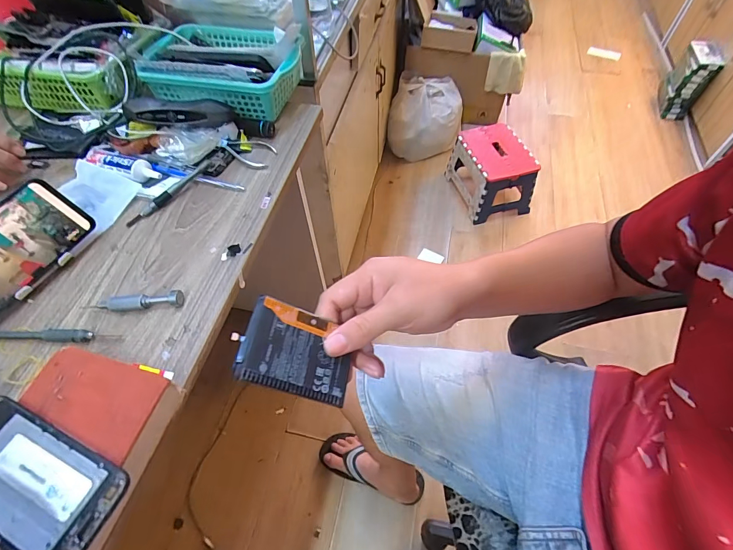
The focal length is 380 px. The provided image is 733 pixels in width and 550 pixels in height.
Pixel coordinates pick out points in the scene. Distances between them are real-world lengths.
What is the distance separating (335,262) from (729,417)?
0.920 metres

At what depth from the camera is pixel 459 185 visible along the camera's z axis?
1465 mm

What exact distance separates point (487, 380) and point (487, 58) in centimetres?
138.0

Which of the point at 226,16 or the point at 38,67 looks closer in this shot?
the point at 38,67

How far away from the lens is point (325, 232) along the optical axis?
1.008 m

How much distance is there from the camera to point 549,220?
152.2 cm

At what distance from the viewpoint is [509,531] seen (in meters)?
0.504

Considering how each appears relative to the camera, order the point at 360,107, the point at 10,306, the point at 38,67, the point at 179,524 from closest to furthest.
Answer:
1. the point at 10,306
2. the point at 38,67
3. the point at 179,524
4. the point at 360,107

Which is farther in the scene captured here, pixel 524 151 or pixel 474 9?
pixel 474 9

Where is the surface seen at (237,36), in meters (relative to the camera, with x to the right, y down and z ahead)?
(-0.215, -0.398, 0.625)

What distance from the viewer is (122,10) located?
1.999 ft

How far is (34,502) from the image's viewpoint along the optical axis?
268mm

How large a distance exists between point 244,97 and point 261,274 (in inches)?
25.11

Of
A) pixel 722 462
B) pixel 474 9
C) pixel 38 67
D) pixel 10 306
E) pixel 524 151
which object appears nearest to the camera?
pixel 722 462

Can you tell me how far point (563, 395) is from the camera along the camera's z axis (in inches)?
18.40

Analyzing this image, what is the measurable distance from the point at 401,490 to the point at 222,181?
775 mm

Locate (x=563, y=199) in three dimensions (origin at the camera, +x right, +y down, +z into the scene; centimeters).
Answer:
(80.4, -30.7, 153.2)

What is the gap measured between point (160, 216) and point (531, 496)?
1.816 feet

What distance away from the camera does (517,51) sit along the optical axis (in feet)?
4.745

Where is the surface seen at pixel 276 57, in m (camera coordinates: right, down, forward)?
(-0.133, -0.323, 0.558)

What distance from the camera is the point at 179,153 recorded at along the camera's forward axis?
0.511 meters

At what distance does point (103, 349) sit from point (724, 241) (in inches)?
21.33

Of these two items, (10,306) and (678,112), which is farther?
(678,112)
